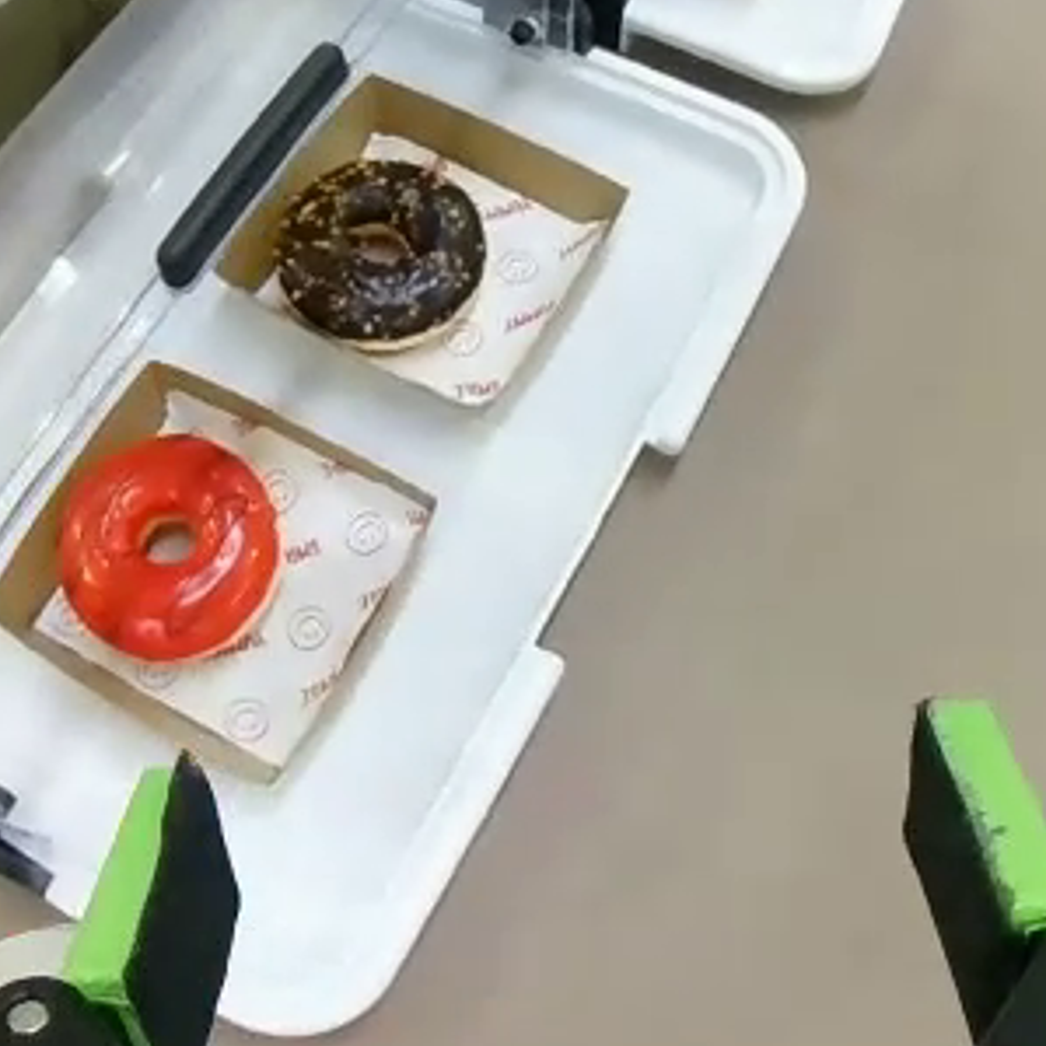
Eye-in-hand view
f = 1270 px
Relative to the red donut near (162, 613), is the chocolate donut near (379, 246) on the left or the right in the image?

right

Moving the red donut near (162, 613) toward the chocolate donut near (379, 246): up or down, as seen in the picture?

up

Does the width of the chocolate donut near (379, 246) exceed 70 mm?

yes

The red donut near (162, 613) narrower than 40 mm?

no

